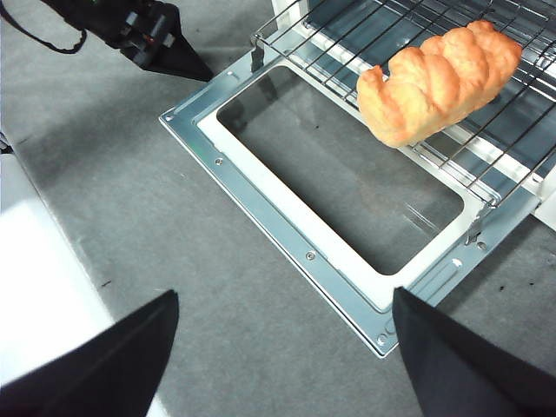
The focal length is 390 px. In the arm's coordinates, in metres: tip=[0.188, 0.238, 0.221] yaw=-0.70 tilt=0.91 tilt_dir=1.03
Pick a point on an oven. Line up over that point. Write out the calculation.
Oven: pixel (371, 219)
Going straight down, the gripper lands at: (338, 379)
Error right in the image ≈ 0.038 m
Error up in the image ≈ 0.129 m
Image right, in the arm's axes = (cos(yaw), sin(yaw)) = (cos(-0.70), sin(-0.70)) = (0.765, -0.644)
Image up, in the arm's axes = (-sin(yaw), cos(yaw)) = (0.644, 0.765)
Move = error right × image right + error up × image up = 0.038 × (0.765, -0.644) + 0.129 × (0.644, 0.765) = (0.112, 0.074) m
Target = tip + move = (0.188, 0.238) + (0.112, 0.074) = (0.300, 0.312) m
Length of the move = √(0.112² + 0.074²) = 0.134 m
Lined up before moving (within 0.02 m)? 0.134 ≥ 0.02, so no
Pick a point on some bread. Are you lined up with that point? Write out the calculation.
Bread: pixel (443, 80)
Going straight down, the gripper lands at: (338, 379)
Error right in the image ≈ 0.086 m
Error up in the image ≈ 0.157 m
Image right, in the arm's axes = (cos(yaw), sin(yaw)) = (cos(-0.70), sin(-0.70)) = (0.765, -0.644)
Image up, in the arm's axes = (-sin(yaw), cos(yaw)) = (0.644, 0.765)
Move = error right × image right + error up × image up = 0.086 × (0.765, -0.644) + 0.157 × (0.644, 0.765) = (0.167, 0.065) m
Target = tip + move = (0.188, 0.238) + (0.167, 0.065) = (0.355, 0.303) m
Length of the move = √(0.167² + 0.065²) = 0.179 m
Lined up (within 0.02 m)? 0.179 ≥ 0.02, so no
